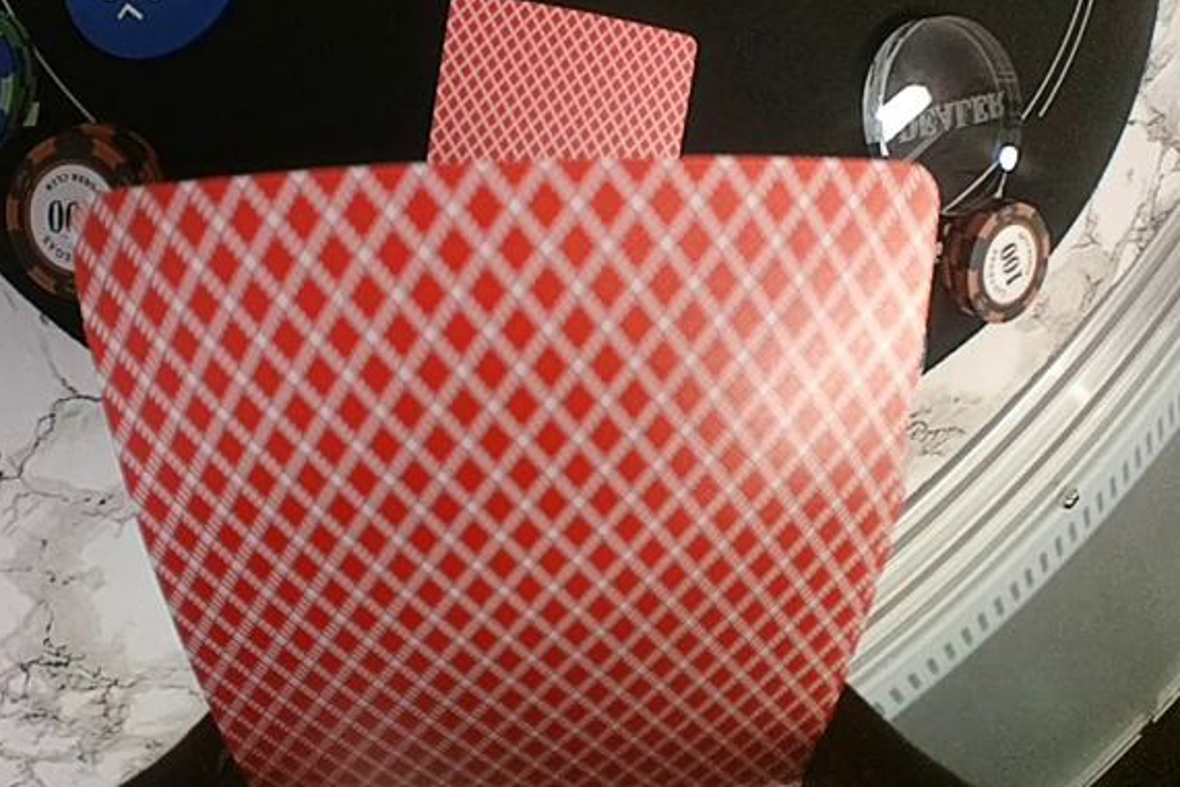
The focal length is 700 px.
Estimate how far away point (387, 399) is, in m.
0.048
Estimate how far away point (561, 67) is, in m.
0.165
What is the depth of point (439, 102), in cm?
16.3
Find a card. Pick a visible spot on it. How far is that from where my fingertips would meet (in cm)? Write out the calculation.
Where the fingertips would meet: at (538, 667), depth ≈ 9.3 cm
Card: at (544, 83), depth ≈ 16.5 cm
Forward = object depth - fingertip depth = 16.5 - 9.3 = 7.2 cm
Right of the fingertips ≈ 0.2 cm
Down from the fingertips ≈ -10.7 cm
Distance = sqrt(forward^2 + right^2 + down^2) = sqrt(7.2^2 + 0.2^2 + (-10.7)^2) = 12.9 cm
